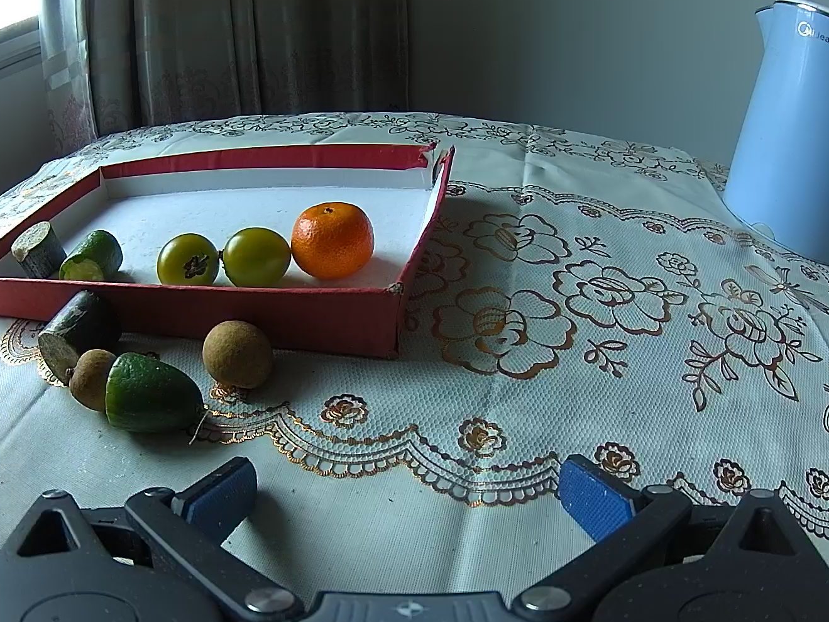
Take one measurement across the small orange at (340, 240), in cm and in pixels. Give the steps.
True span ≈ 4.2 cm
Edges: (291, 240), (373, 240)
Span in the image = 373 − 291 = 82 px
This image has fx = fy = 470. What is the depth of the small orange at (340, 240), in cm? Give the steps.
Distance from the camera = focal length × true span ÷ span in the image = 470 × 4.2 ÷ 82 = 24.1 cm
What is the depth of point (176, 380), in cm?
16.3
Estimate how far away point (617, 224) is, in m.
0.309
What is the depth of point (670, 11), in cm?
66.9
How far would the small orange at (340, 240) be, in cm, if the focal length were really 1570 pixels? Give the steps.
Distance from the camera = focal length × true span ÷ span in the image = 1570 × 4.2 ÷ 82 = 80.4 cm
